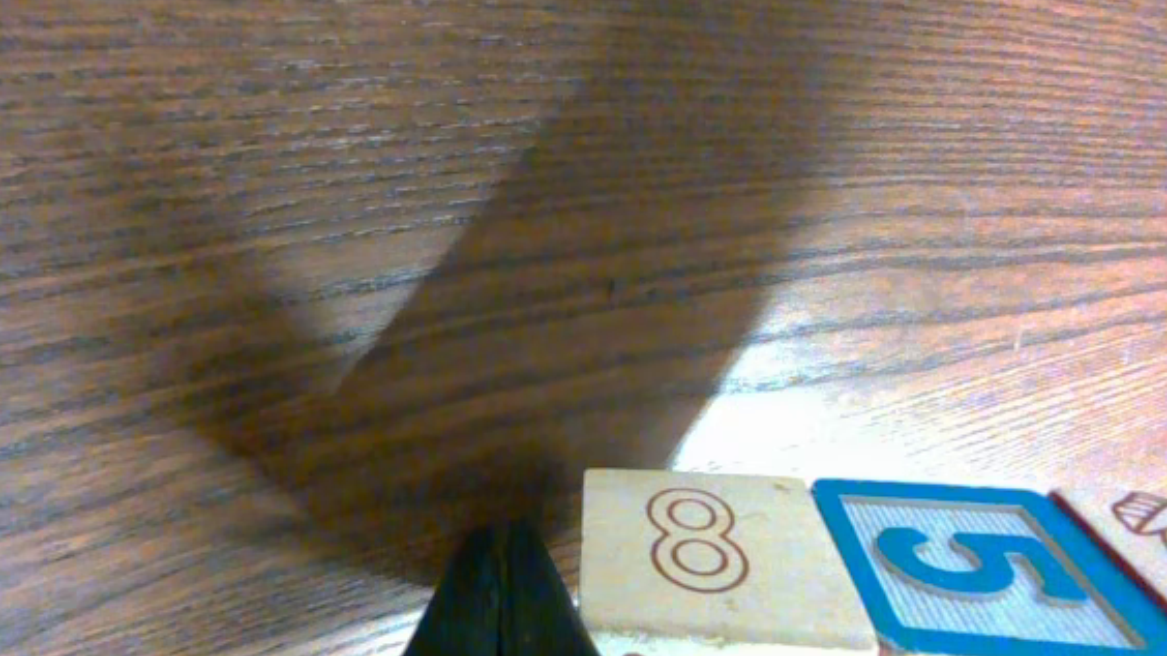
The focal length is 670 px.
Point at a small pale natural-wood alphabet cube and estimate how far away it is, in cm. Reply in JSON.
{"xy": [721, 605], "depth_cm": 7.5}
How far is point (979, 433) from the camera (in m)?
0.161
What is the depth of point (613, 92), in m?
0.087
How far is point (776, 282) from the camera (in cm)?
11.2
